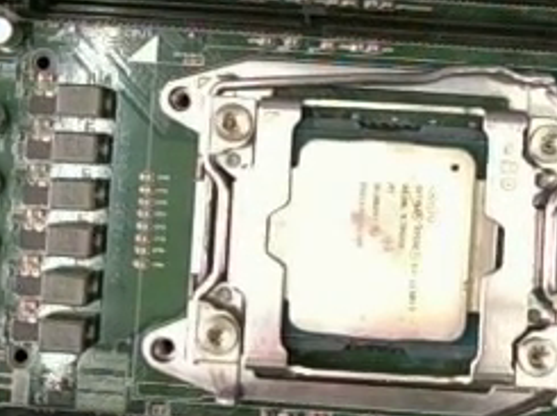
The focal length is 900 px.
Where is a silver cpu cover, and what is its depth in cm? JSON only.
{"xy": [383, 239], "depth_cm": 19.4}
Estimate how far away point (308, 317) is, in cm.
19.4
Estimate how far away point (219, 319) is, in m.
0.194
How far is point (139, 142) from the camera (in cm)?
20.3
